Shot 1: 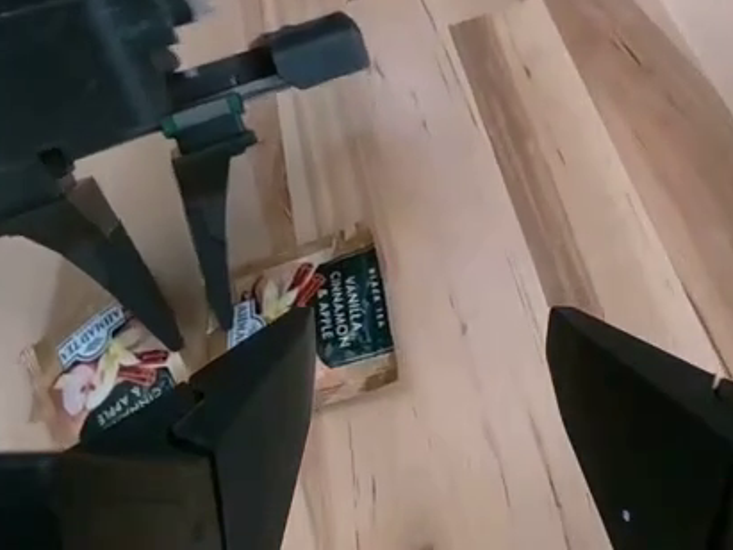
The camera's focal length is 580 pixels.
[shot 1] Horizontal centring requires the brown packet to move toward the right.
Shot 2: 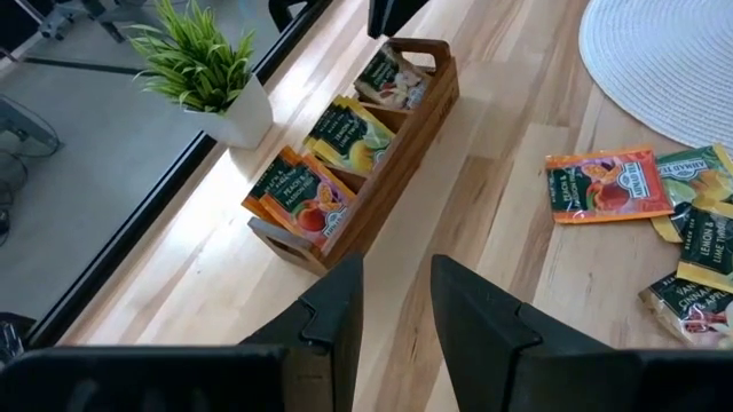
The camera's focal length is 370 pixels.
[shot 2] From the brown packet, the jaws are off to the left as seen in the photo.
